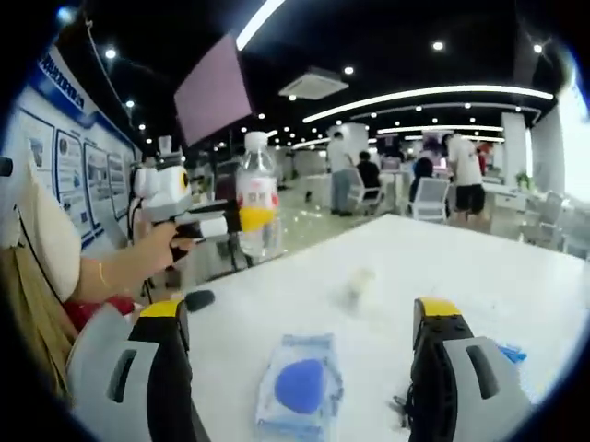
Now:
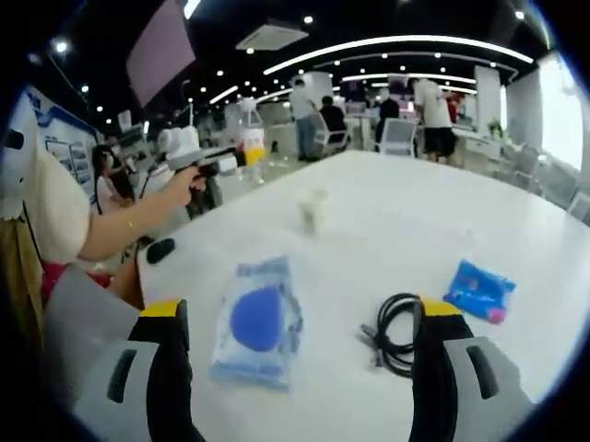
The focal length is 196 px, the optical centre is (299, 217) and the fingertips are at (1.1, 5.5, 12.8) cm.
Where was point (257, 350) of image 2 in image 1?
[299, 412]
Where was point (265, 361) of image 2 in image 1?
[307, 422]
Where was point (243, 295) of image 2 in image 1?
[288, 365]
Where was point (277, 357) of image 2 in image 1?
[318, 419]
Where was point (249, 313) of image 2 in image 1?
[293, 381]
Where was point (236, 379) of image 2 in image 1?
[278, 435]
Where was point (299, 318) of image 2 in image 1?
[339, 388]
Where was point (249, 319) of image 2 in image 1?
[293, 386]
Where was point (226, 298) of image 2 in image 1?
[270, 365]
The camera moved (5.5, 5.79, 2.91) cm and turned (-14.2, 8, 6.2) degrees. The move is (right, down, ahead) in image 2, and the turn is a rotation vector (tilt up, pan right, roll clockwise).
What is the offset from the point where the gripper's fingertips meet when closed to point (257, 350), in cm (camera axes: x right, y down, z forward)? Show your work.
Match in image 1: (299, 412)
Lens distortion: too large to triangulate
Estimated depth ≈ 20.7 cm
Right of the camera ≈ -5.4 cm
Down from the camera ≈ 17.3 cm
From the fingertips = (right, down, depth) - fingertips = (-5.4, 17.3, 20.7) - (1.1, 5.5, 12.8) = (-6.5, 11.8, 7.9) cm
Between the fingers? no
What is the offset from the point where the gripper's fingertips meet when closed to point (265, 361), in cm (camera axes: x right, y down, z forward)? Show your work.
Match in image 1: (307, 422)
Lens distortion: too large to triangulate
Estimated depth ≈ 19.3 cm
Right of the camera ≈ -4.1 cm
Down from the camera ≈ 18.0 cm
From the fingertips = (right, down, depth) - fingertips = (-4.1, 18.0, 19.3) - (1.1, 5.5, 12.8) = (-5.2, 12.5, 6.5) cm
Between the fingers? no
